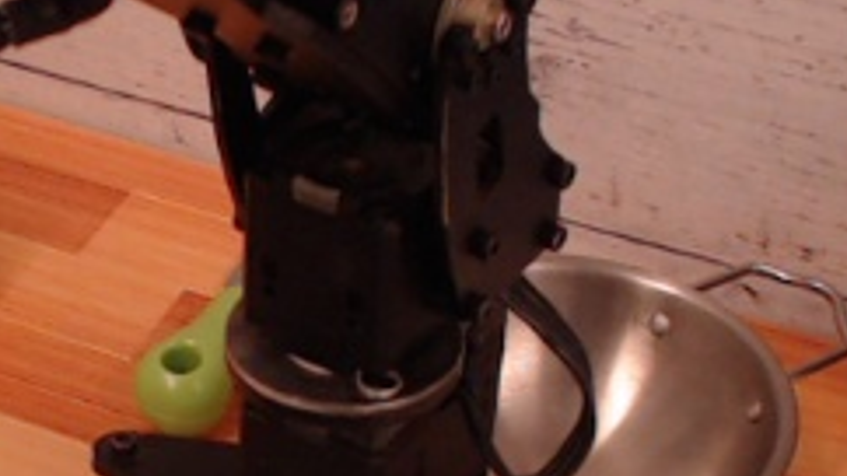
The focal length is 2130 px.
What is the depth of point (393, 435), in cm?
35.6
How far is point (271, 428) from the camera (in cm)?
36.5
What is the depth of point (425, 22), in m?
0.301
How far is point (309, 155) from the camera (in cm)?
33.8
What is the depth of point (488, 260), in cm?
34.1
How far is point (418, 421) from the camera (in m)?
0.363
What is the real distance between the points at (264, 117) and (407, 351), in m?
0.045
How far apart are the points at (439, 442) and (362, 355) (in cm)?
3.7
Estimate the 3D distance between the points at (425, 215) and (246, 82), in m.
0.036
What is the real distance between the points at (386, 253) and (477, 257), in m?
0.016
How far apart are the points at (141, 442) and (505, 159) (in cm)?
10.6
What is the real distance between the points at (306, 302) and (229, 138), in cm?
2.9
